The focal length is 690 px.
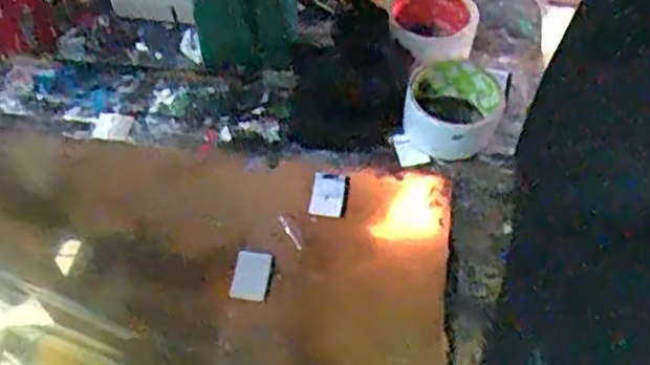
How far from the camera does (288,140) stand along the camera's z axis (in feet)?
2.152

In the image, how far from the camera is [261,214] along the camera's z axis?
2.138 feet

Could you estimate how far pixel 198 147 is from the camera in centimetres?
64.2

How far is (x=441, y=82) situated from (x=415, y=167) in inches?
3.57

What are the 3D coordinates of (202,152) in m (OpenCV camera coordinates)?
(-0.113, -0.028, 0.641)

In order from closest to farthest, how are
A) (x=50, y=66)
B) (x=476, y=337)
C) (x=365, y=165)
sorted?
(x=476, y=337) → (x=365, y=165) → (x=50, y=66)

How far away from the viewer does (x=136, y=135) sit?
0.657 meters

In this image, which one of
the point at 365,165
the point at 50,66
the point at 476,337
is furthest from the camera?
the point at 50,66

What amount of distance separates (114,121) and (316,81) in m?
0.196

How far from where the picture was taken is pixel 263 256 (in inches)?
21.85

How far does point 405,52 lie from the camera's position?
2.229 ft

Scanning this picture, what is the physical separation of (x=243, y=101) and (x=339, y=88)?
0.093 meters

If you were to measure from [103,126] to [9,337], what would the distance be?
26.9cm

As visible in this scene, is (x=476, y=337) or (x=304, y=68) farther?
(x=304, y=68)

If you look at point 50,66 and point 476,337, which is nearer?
point 476,337

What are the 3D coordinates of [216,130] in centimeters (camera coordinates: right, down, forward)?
(-10.2, -4.9, 65.2)

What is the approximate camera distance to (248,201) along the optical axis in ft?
2.108

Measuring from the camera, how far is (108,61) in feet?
2.279

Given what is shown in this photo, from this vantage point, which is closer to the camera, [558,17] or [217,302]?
[217,302]

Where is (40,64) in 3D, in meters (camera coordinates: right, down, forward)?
(-0.287, -0.119, 0.700)

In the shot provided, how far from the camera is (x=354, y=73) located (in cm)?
67.2

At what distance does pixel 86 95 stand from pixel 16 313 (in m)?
0.264

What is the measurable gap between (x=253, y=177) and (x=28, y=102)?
0.240 metres
